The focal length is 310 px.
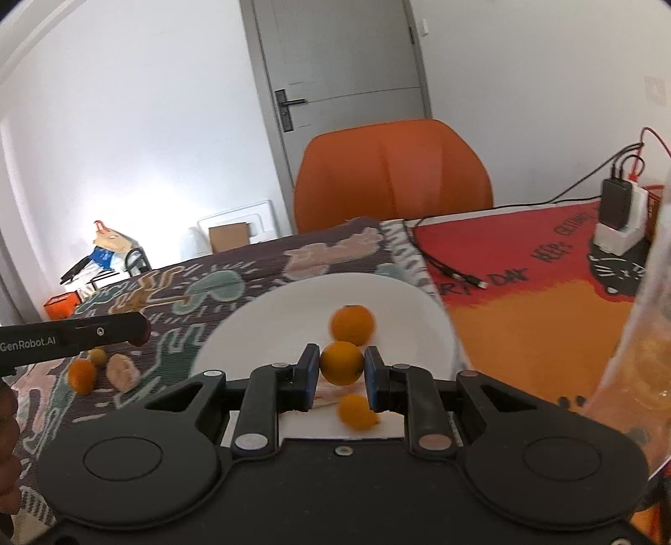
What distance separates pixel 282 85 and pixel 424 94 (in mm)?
770

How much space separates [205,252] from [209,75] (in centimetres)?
101.7

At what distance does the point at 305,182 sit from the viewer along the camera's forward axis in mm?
711

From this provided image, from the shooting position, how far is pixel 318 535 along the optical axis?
1.35 inches

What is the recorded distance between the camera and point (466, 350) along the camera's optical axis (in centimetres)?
25.4

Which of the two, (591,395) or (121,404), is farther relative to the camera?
(121,404)

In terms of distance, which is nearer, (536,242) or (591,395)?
(591,395)

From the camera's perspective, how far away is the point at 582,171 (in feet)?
1.924

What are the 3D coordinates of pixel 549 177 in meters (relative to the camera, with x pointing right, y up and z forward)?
(0.600, 0.290, 0.740)

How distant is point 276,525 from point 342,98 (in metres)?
1.741

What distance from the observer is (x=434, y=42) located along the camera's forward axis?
3.795 ft

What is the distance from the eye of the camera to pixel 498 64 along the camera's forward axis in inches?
30.36

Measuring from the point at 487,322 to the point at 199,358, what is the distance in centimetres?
26.5

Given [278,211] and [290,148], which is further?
[278,211]

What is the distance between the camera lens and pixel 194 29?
46.36 inches

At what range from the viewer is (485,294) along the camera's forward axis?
316 mm

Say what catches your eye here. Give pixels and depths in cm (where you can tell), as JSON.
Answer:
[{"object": "small orange", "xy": [342, 363], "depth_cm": 12.2}, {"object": "charger block", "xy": [620, 218]}, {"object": "white plate", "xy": [272, 319], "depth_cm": 29.8}]

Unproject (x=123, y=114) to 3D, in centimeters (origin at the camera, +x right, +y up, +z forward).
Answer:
(-133.7, 98.5, 135.4)
